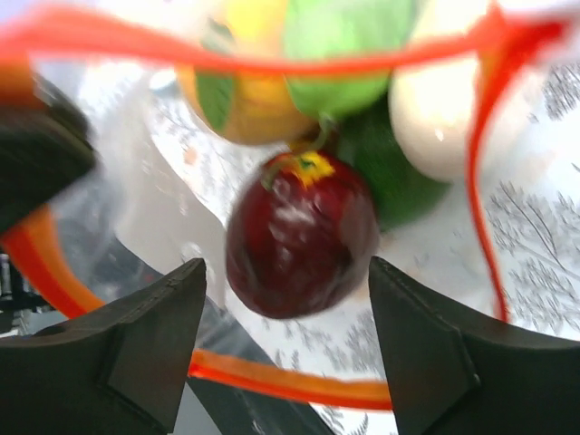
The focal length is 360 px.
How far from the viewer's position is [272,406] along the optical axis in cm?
32.1

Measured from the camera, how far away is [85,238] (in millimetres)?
404

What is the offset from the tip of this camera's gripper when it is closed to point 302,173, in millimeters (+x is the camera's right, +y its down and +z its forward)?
(6, -39, 1)

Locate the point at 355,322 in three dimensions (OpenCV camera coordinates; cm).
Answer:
(4.8, 7.4, 26.2)

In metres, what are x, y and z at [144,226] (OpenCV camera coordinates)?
(-0.175, 0.006, 0.427)

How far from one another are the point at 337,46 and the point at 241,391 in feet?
1.056

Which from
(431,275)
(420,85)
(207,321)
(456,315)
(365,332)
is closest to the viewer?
(456,315)

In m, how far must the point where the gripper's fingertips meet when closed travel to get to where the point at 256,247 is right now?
0.015

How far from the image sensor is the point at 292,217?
146 millimetres

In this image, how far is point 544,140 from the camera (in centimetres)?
18.5

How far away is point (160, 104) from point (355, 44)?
0.324 meters

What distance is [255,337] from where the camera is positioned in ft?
1.077

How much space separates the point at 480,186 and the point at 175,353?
0.607 ft

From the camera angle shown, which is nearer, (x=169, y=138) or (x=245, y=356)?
(x=245, y=356)

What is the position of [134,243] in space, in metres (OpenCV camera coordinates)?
(-0.189, 0.027, 0.431)

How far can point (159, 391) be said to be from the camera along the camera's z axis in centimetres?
9.9

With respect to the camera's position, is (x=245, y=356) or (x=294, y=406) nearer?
(x=294, y=406)

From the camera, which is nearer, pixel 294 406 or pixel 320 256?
pixel 320 256

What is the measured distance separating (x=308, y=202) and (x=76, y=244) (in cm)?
35.0

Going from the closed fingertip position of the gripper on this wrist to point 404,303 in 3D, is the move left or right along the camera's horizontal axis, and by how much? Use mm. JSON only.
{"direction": "right", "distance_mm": 35}

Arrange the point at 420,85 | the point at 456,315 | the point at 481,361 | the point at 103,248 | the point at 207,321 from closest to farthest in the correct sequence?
the point at 481,361 < the point at 456,315 < the point at 420,85 < the point at 207,321 < the point at 103,248

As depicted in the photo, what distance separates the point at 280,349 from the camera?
310 millimetres

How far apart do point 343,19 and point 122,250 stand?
370 mm

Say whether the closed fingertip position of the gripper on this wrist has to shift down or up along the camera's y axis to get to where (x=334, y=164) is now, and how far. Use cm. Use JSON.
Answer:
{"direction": "up", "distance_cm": 4.4}

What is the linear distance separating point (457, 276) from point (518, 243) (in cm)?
3.9

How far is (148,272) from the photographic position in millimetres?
423

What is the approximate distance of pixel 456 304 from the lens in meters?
0.096
